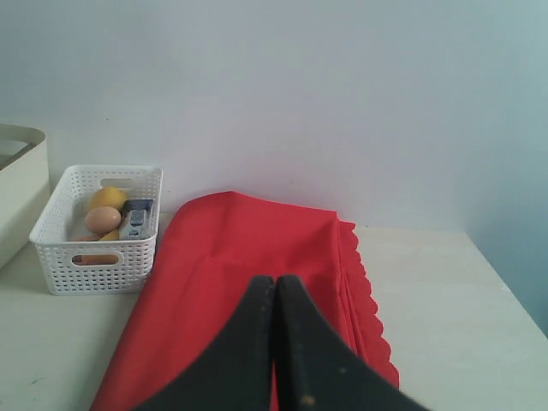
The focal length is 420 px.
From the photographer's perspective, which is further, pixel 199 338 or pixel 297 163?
pixel 297 163

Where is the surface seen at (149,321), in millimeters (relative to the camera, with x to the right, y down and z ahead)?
(-142, 153, 492)

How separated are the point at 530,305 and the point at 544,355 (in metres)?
0.38

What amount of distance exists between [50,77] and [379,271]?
1.887 ft

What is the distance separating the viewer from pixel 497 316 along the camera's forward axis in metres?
0.60

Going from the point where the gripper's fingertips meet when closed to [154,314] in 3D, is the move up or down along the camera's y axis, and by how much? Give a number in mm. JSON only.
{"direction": "down", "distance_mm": 115}

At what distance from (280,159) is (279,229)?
116 mm

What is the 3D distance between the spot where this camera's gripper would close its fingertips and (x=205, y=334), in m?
0.42

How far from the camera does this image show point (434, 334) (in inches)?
21.88

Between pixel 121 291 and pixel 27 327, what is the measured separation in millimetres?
111

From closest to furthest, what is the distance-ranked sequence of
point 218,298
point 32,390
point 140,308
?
point 32,390 → point 140,308 → point 218,298

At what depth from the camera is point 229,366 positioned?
0.07 metres

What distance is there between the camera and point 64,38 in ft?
1.96

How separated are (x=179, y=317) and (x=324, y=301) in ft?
0.61

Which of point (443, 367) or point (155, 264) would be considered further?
point (155, 264)

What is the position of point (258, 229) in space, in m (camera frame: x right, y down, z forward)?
(-0.022, 0.063, 0.670)

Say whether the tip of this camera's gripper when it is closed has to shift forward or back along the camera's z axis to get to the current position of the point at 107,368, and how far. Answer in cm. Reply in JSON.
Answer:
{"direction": "forward", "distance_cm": 31.9}

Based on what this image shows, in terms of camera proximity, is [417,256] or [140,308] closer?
[140,308]

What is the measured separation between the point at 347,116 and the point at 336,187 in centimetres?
13.0

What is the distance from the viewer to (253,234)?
66.3 cm

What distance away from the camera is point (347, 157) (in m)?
0.70

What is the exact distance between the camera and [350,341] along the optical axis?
50.5 cm

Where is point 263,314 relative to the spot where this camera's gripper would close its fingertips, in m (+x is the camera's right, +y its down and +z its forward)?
(-0.003, -0.006, -0.027)

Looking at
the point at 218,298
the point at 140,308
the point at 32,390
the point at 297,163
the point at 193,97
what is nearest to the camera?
the point at 32,390

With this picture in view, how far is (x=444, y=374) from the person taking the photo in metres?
0.50

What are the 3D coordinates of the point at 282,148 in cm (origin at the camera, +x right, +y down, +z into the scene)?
(1.8, -6.7, 69.0)

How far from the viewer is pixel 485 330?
1.876 feet
